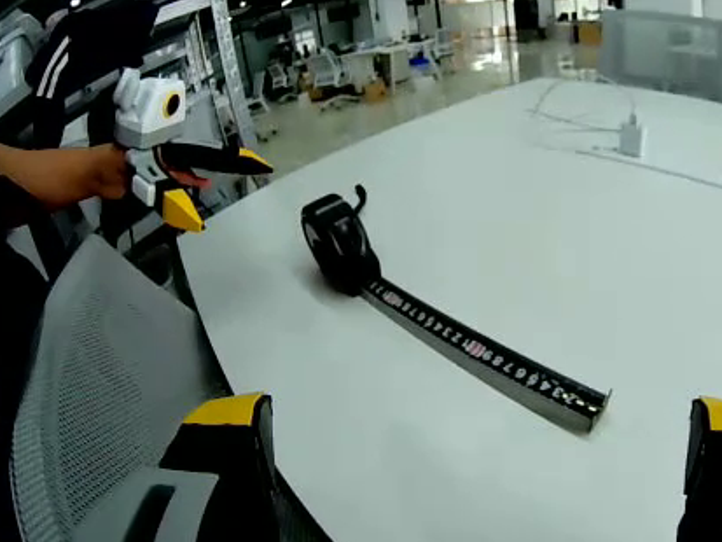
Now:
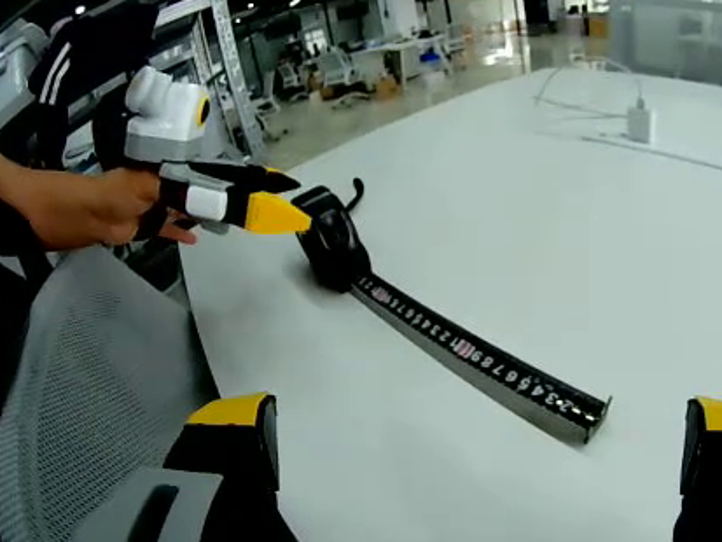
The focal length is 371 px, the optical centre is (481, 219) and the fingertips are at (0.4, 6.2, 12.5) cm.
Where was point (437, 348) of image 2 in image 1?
[449, 348]
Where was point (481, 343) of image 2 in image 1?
[492, 343]
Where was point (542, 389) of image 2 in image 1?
[549, 383]
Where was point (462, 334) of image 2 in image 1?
[473, 336]
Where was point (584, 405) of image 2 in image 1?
[587, 398]
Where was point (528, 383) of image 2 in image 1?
[536, 379]
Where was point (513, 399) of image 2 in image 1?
[522, 393]
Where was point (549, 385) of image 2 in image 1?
[555, 380]
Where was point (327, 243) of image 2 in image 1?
[341, 250]
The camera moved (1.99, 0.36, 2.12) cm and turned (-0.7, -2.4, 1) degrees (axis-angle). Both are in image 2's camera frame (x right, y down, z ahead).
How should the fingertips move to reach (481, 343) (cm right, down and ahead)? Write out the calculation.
In image 1: (492, 343)
Lens distortion: small
Without the rotation = (492, 343) rotated by (0.7, 2.4, -1) degrees = (510, 338)
Disparity in x = 510 − 481 = 29 px
Pixels from centre = 510 − 481 = 29 px
Depth = (focal length × move right − pixels from centre × move ahead) ÷ disparity = (371 × 1.99 − 29 × 2.12) ÷ 29 = (738.29 − 61.48) ÷ 29 = 676.81 ÷ 29 = 23.3 cm
Right of the camera ≈ 0.0 cm
Down from the camera ≈ 8.1 cm
Offset = (right, down, depth) − fingertips = (0.0, 8.1, 23.3) − (0.4, 6.2, 12.5) = (-0.4, 1.9, 10.8) cm
Is that point where the fingertips would close? no
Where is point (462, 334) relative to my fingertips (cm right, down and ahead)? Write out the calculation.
In image 1: (473, 336)
Lens distortion: small
Without the rotation = (473, 336) rotated by (0.7, 2.4, -1) degrees = (491, 331)
Disparity in x = 491 − 462 = 29 px
Pixels from centre = 491 − 481 = 10 px
Depth = (focal length × move right − pixels from centre × move ahead) ÷ disparity = (371 × 1.99 − 10 × 2.12) ÷ 29 = (738.29 − 21.2) ÷ 29 = 717.09 ÷ 29 = 24.7 cm
Right of the camera ≈ -1.3 cm
Down from the camera ≈ 7.9 cm
Offset = (right, down, depth) − fingertips = (-1.3, 7.9, 24.7) − (0.4, 6.2, 12.5) = (-1.7, 1.7, 12.2) cm
Is that point where the fingertips would close? no
